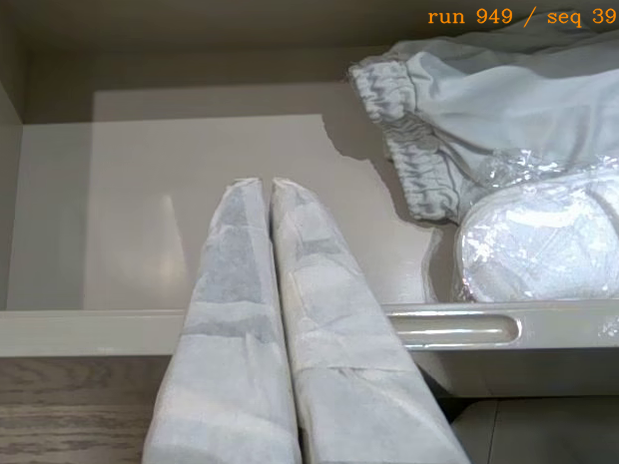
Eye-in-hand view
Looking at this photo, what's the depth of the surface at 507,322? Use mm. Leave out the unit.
312

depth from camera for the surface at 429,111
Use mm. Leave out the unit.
505

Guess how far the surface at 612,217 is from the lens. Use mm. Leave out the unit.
507

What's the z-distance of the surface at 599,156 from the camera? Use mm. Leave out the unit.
546

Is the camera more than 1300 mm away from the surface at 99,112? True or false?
false

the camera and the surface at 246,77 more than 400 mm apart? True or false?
true

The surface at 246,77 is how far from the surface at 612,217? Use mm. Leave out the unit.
310

